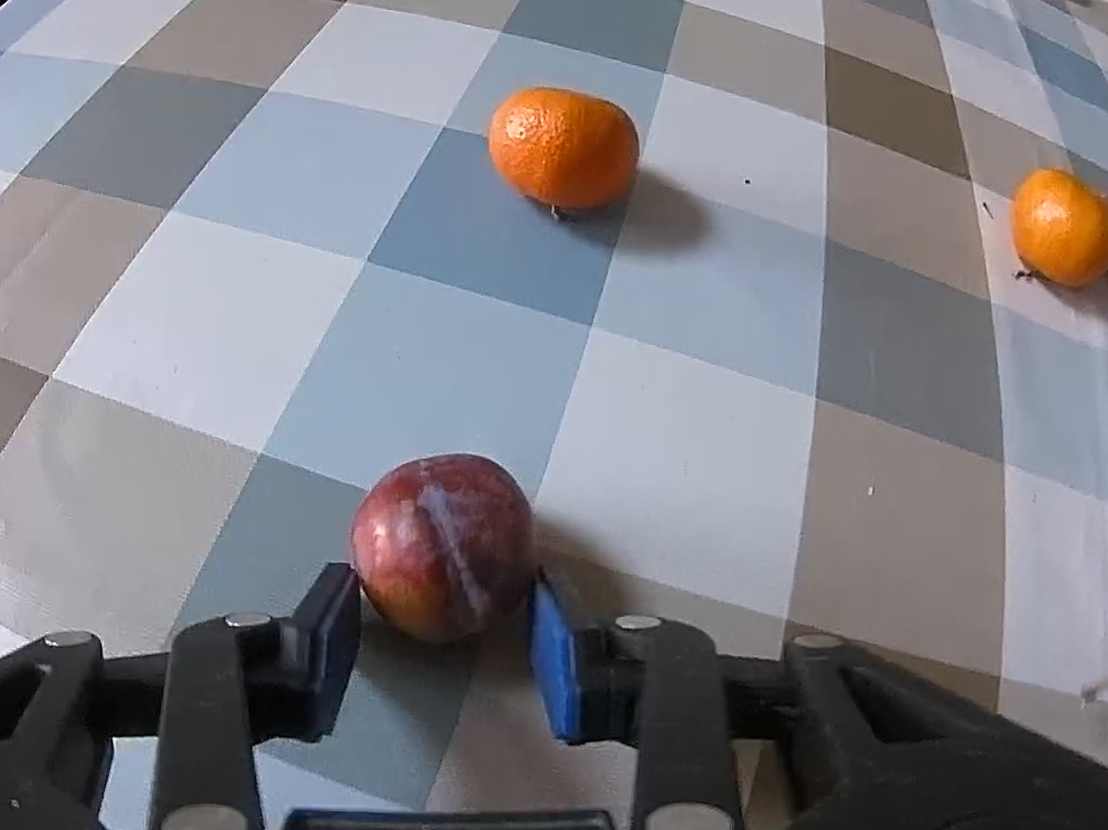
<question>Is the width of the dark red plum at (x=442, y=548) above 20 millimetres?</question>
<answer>yes</answer>
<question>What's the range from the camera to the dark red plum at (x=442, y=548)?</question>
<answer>roughly 14.2 centimetres</answer>
